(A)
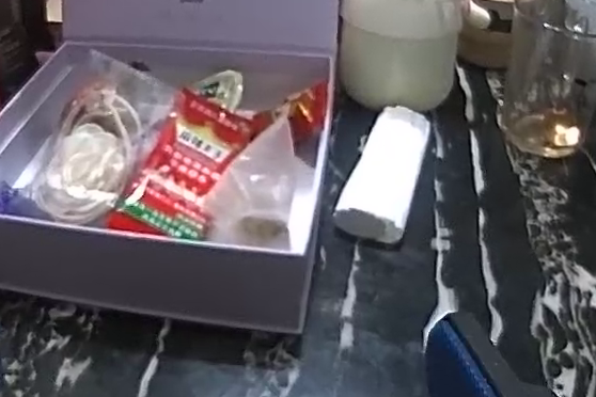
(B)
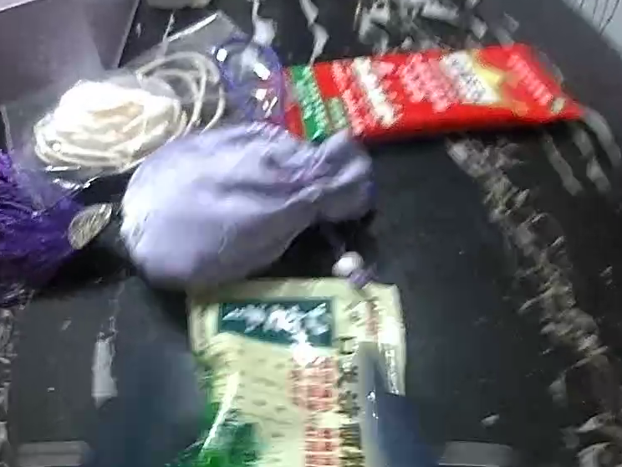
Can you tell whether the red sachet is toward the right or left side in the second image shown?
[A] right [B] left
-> [A]
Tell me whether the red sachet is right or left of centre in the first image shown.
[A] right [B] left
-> [B]
